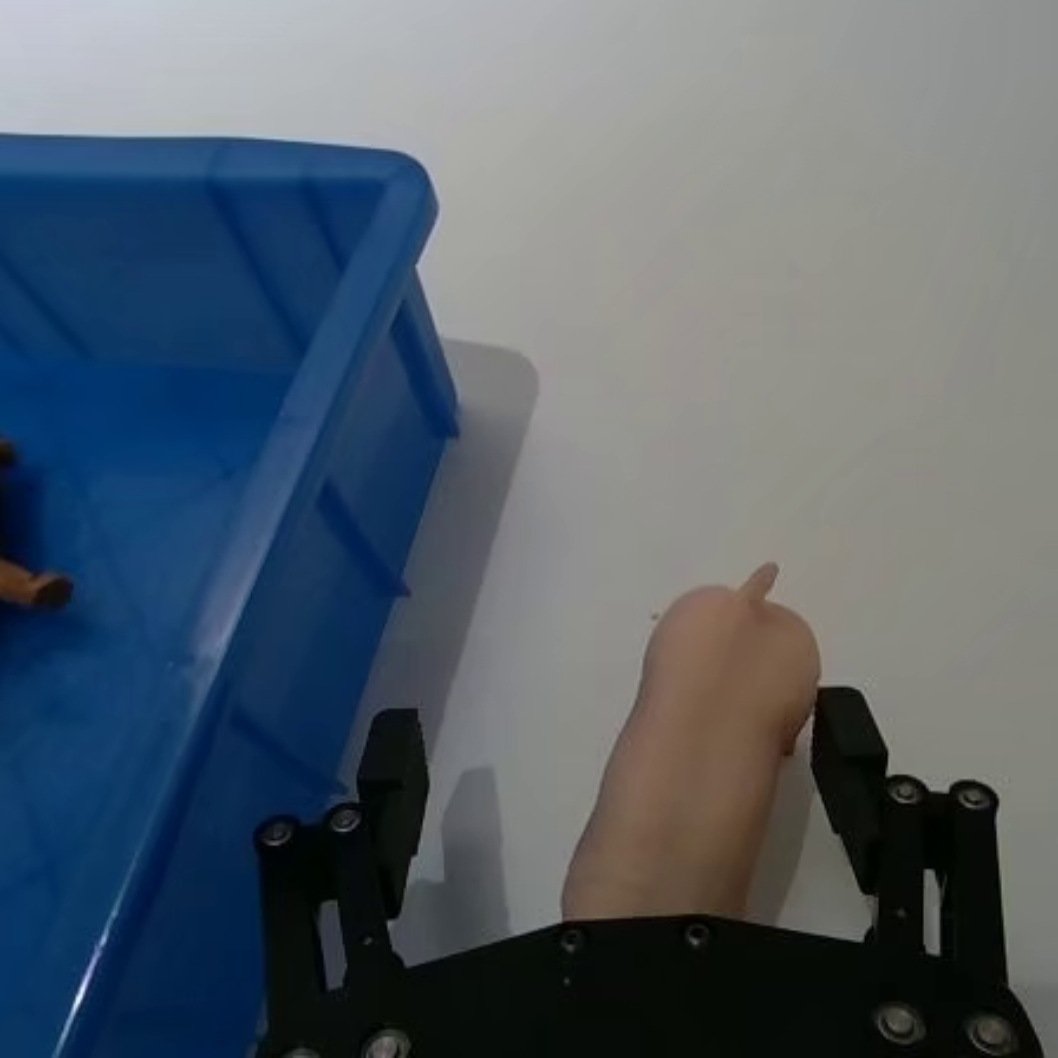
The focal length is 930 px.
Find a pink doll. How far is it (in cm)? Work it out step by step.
Location: (704, 726)
Edges: (625, 727), (779, 778)
Size in pixels = sqrt((779 - 625)^2 + (778 - 727)^2) = 162 px
Actual size ≈ 2.6 cm
Depth = focal length * actual size / size in pixels = 930 * 2.6 / 162 = 14.9 cm
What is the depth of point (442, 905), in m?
0.185
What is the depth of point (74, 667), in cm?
21.7
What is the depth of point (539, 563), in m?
0.224
